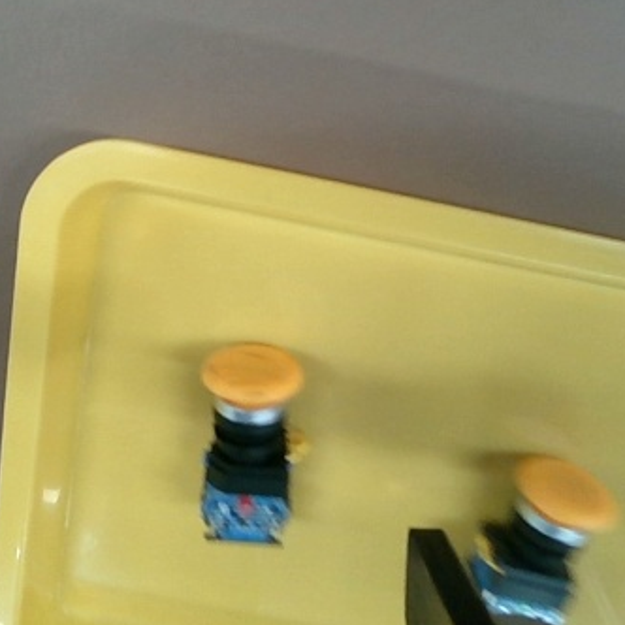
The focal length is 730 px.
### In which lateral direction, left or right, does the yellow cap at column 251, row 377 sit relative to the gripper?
right

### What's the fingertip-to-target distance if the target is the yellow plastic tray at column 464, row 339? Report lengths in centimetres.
16.5 centimetres

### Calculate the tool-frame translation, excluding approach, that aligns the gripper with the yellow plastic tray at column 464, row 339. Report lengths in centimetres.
right by 9.8 centimetres and up by 2.1 centimetres

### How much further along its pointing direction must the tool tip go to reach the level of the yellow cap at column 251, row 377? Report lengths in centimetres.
11.8 centimetres

